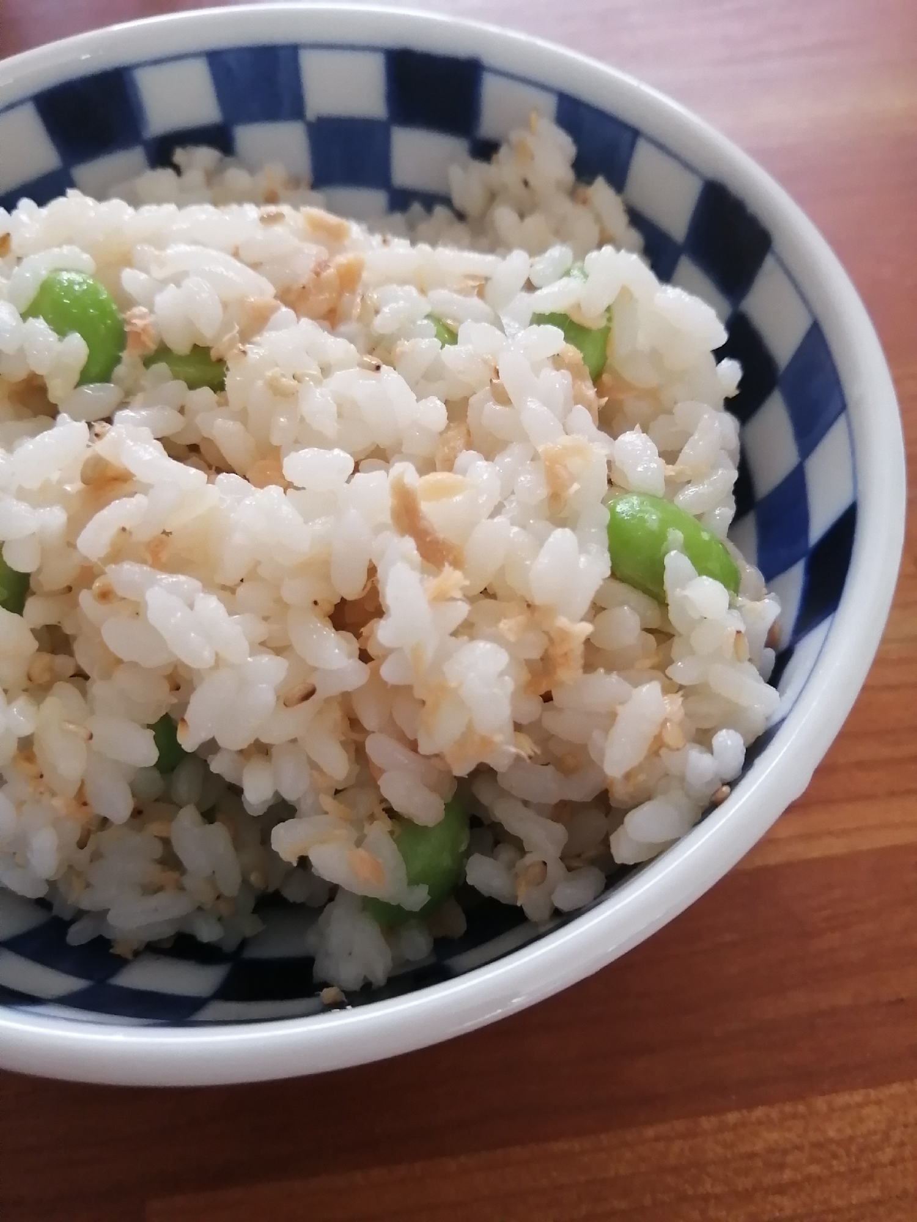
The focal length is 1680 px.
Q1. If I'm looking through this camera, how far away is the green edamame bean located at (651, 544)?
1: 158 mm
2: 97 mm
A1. 1

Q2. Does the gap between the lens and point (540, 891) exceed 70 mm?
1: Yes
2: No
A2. 1

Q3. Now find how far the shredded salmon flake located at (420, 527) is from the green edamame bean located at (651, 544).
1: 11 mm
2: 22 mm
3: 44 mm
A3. 2

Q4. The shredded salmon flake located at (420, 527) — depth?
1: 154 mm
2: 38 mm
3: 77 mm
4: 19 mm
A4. 1

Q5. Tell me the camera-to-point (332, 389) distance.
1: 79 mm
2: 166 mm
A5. 2

